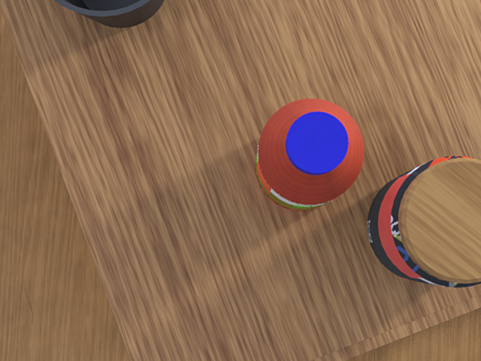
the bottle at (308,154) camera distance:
0.486 m
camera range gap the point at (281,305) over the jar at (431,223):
0.119 m
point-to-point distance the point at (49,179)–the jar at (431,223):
0.502 m
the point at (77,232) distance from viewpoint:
0.918 m
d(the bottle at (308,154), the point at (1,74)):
0.517 m
